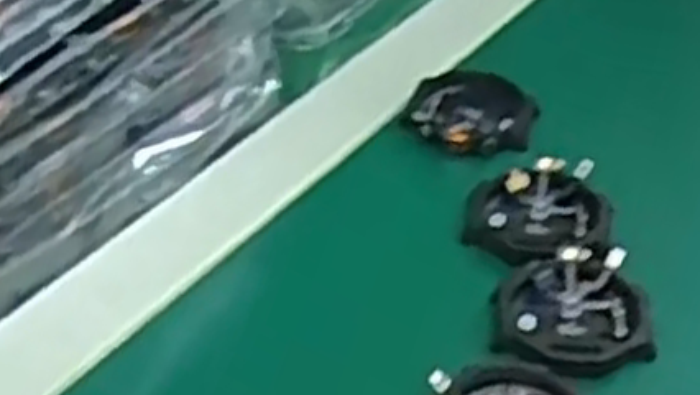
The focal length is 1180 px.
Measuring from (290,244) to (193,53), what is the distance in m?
0.084

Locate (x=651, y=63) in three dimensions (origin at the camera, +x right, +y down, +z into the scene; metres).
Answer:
(0.164, -0.073, 0.638)

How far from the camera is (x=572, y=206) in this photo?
452 mm

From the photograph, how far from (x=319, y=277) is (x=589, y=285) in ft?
0.370

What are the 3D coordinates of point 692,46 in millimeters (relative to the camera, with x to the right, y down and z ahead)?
(182, -80, 621)

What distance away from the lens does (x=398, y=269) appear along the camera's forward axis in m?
0.473

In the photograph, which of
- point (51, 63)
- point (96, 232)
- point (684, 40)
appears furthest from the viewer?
point (684, 40)

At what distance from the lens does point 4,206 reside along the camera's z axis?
0.413 metres

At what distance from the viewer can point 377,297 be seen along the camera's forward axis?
0.476 m

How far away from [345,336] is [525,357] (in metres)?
0.104

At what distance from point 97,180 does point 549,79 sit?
0.311m

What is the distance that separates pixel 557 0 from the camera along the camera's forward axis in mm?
631

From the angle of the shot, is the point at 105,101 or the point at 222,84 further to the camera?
the point at 222,84

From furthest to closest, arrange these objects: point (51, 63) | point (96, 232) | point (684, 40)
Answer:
1. point (684, 40)
2. point (96, 232)
3. point (51, 63)

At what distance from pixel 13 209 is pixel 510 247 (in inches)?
7.02

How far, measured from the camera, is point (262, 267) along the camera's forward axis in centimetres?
47.4

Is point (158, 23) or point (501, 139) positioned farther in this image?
point (501, 139)

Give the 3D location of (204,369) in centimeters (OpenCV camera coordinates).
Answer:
(-5.8, 6.9, 47.4)

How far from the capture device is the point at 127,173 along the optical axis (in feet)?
1.493

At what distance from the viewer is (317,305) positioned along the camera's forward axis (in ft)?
1.563

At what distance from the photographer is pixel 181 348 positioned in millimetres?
472

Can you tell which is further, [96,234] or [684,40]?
[684,40]

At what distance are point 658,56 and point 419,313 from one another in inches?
9.55
